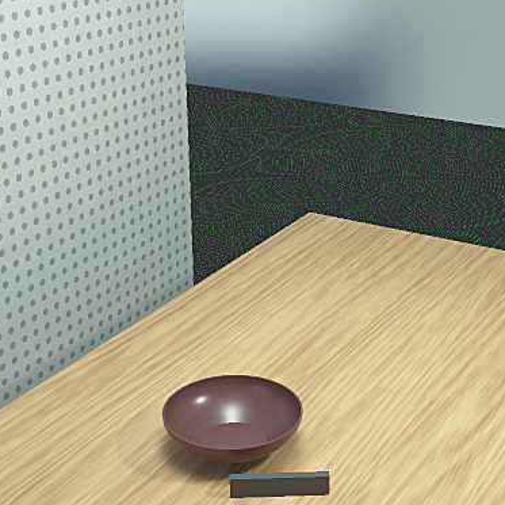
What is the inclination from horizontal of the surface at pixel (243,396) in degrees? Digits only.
47
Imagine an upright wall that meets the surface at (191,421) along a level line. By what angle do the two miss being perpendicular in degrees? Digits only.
35
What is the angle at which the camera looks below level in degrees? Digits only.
23
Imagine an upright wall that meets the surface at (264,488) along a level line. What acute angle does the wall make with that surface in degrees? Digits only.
0
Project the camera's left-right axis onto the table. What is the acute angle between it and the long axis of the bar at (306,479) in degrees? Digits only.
1
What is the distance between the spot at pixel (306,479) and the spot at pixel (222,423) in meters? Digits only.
0.150
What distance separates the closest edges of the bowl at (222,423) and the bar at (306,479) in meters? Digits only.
0.017
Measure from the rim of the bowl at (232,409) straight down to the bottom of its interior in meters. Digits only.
0.037
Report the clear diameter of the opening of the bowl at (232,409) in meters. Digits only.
0.139
